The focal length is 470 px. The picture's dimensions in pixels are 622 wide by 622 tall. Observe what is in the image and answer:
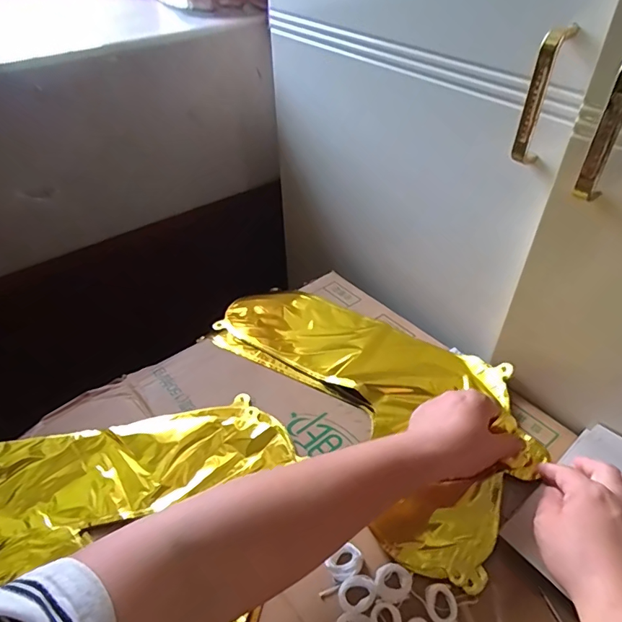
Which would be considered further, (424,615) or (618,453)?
(618,453)

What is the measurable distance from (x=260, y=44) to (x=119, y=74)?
0.805 feet

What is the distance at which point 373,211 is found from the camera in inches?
36.37

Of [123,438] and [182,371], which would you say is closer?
[123,438]

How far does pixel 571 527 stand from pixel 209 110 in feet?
2.592

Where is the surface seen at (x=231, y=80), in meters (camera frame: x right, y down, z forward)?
(-0.142, -0.403, 0.850)

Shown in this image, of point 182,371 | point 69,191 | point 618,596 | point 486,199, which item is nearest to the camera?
point 618,596

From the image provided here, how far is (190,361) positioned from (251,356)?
7.7 cm

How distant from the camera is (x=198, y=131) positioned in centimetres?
86.1

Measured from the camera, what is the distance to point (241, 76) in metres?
0.857

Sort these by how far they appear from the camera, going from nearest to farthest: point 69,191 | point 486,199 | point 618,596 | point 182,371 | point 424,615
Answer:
point 618,596, point 424,615, point 182,371, point 69,191, point 486,199

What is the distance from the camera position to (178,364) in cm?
56.2

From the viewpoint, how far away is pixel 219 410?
492 mm

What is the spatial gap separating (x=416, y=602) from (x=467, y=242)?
681 mm

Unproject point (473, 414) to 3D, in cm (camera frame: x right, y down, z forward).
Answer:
(13.7, 8.9, 39.4)

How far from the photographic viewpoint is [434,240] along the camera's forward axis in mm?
929

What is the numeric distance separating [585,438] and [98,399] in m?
0.515

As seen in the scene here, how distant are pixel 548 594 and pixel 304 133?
71.4 cm

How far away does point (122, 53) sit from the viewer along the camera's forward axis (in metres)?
0.694

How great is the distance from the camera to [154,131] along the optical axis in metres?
0.845

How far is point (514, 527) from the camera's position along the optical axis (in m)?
0.387

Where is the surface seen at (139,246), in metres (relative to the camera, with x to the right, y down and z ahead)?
(-0.314, -0.116, 0.859)

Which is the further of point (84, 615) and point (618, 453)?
point (618, 453)
